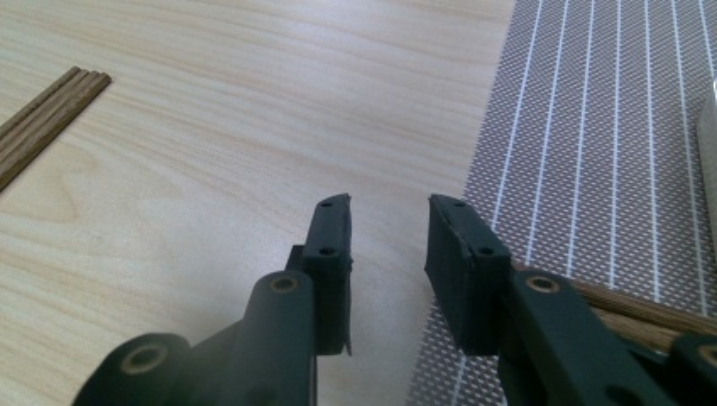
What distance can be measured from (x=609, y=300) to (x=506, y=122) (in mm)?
75

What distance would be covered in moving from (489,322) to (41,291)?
0.444 ft

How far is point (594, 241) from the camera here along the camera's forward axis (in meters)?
0.121

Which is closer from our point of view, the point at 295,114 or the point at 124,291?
the point at 124,291

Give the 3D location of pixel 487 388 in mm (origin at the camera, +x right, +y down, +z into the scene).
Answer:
(36, 50, 99)

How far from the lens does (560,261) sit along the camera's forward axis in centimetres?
11.7

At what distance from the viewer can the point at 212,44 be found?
0.179m

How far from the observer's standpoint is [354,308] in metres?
0.112

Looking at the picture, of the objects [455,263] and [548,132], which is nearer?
[455,263]

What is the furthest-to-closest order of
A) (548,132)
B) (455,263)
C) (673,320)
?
(548,132) → (673,320) → (455,263)

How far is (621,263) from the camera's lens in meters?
0.116

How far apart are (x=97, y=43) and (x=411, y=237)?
184 millimetres

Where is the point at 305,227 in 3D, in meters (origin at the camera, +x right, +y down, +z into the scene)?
(-0.018, 0.008, 0.127)

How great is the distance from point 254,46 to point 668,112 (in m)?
0.184

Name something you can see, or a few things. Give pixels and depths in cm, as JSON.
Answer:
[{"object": "dark brown wooden chopsticks", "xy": [643, 315], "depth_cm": 10.6}]

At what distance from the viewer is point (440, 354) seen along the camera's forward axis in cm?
10.4

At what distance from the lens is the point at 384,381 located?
101mm

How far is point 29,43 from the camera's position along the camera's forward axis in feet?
0.600
